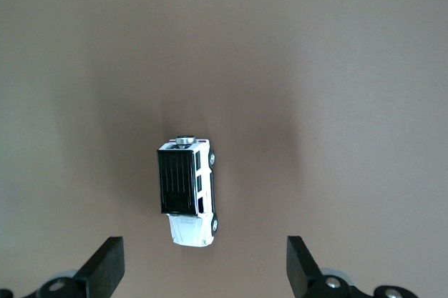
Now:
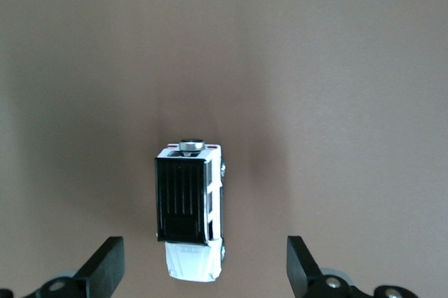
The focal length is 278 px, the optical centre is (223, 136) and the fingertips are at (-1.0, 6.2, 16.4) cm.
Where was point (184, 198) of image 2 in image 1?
[179, 180]
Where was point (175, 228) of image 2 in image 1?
[173, 203]
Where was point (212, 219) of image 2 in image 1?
[201, 196]
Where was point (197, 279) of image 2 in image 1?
[194, 244]
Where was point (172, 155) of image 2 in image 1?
[169, 148]
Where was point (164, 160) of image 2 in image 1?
[163, 151]
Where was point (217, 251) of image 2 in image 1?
[208, 222]
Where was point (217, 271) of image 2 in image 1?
[210, 238]
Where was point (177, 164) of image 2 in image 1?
[172, 154]
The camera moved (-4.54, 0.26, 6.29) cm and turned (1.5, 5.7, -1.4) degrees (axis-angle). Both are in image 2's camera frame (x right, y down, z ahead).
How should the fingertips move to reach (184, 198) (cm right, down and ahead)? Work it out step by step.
Match in image 1: (179, 180)
Lens distortion: small
Corrected for the turn = (179, 180) rotated by (-1.5, -5.7, 1.4) degrees = (149, 187)
Disparity in x = 149 − 184 = -35 px
Pixels from centre = 149 − 223 = -74 px
Depth = (focal length × move right − pixels from centre × move ahead) ÷ disparity = (278 × (-4.54) − (-74) × 6.29) ÷ (-35) = (-1262.12 − (-465.46)) ÷ (-35) = -796.66 ÷ (-35) = 22.8 cm
Right of the camera = (x − centre x) × depth ÷ focal length = (184 − 223) × 22.8 ÷ 278 = -3.2 cm
Down from the camera = (y − centre y) × depth ÷ focal length = (198 − 136) × 22.8 ÷ 278 = 5.1 cm
From the fingertips = (right, down, depth) − fingertips = (-3.2, 5.1, 22.8) − (-1.0, 6.2, 16.4) = (-2.2, -1.1, 6.4) cm
Is that point where the fingertips would close? no
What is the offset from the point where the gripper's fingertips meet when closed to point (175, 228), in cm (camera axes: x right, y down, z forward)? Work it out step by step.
Match in image 1: (173, 203)
Lens distortion: small
Corrected for the turn = (173, 203) rotated by (-1.5, -5.7, 1.4) degrees = (142, 211)
Disparity in x = 142 − 175 = -33 px
Pixels from centre = 142 − 223 = -81 px
Depth = (focal length × move right − pixels from centre × move ahead) ÷ disparity = (278 × (-4.54) − (-81) × 6.29) ÷ (-33) = (-1262.12 − (-509.49)) ÷ (-33) = -752.63 ÷ (-33) = 22.8 cm
Right of the camera = (x − centre x) × depth ÷ focal length = (175 − 223) × 22.8 ÷ 278 = -3.9 cm
Down from the camera = (y − centre y) × depth ÷ focal length = (228 − 136) × 22.8 ÷ 278 = 7.5 cm
From the fingertips = (right, down, depth) − fingertips = (-3.9, 7.5, 22.8) − (-1.0, 6.2, 16.4) = (-2.9, 1.3, 6.4) cm
Is that point where the fingertips would close? no
